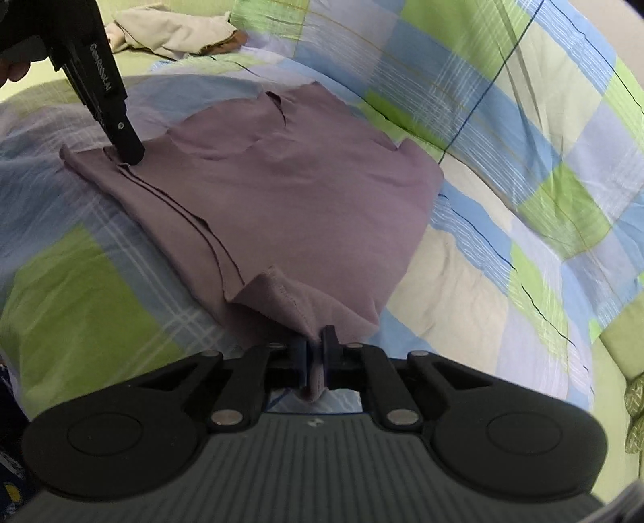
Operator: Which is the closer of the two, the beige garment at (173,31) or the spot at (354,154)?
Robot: The spot at (354,154).
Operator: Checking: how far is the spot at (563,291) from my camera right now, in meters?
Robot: 0.418 meters.
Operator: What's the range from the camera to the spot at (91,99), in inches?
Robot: 5.3 inches.
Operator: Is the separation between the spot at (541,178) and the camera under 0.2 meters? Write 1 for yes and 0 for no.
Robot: 0
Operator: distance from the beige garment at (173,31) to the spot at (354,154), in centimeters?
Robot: 44.5 centimeters.
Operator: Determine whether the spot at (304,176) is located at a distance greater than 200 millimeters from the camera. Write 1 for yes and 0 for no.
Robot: 1
